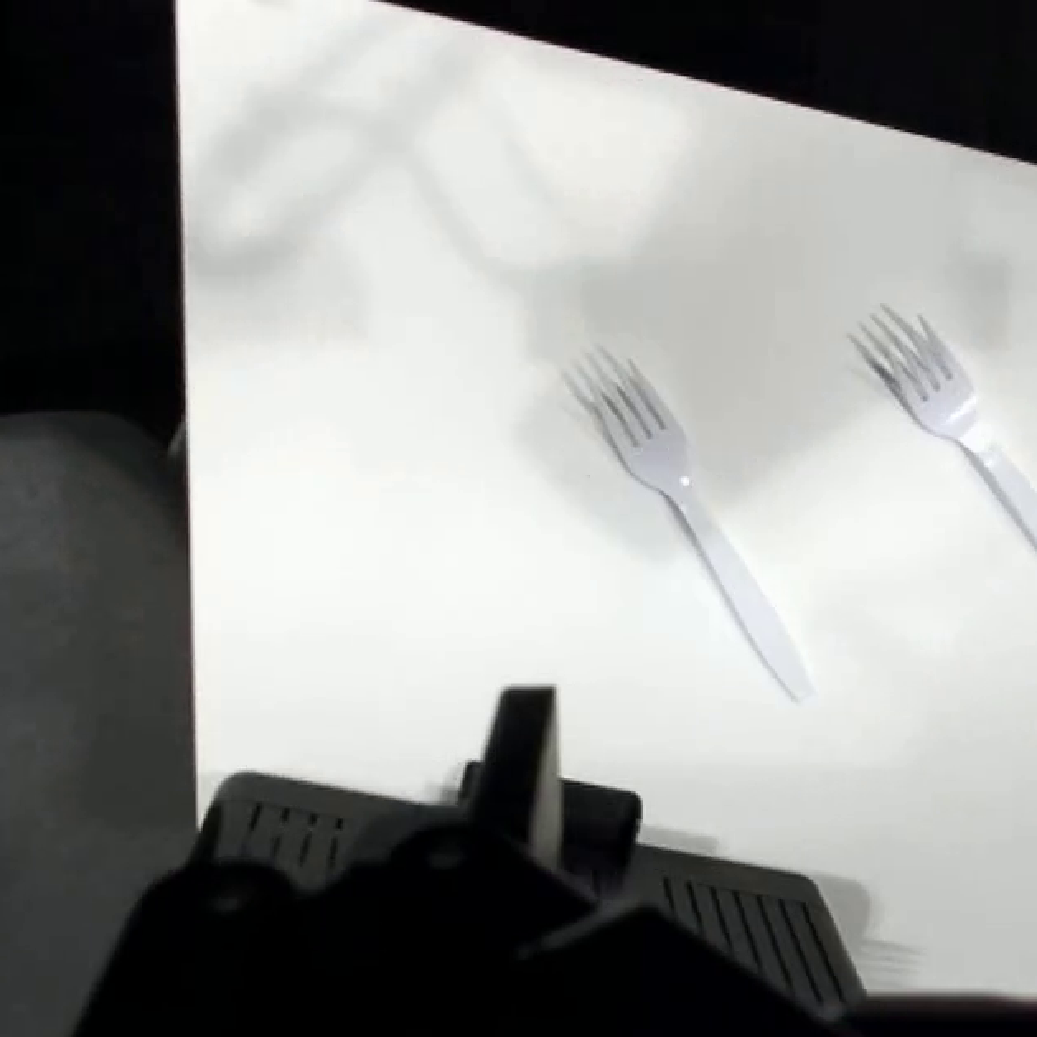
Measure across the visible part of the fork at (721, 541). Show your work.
Actual size ~ 14.4 cm
Endpoints: (587, 354), (794, 642)
Size in pixels = sqrt((794 - 587)**2 + (642 - 354)**2) = 355 px
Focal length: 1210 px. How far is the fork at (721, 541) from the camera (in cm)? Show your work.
Distance from the camera = focal length * actual size / size in pixels = 1210 * 14.4 / 355 = 49.1 cm
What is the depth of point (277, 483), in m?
0.443
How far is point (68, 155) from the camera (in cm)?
102.1
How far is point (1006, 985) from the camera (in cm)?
57.6
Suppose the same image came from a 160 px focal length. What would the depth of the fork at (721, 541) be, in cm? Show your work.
Distance from the camera = focal length * actual size / size in pixels = 160 * 14.4 / 355 = 6.5 cm
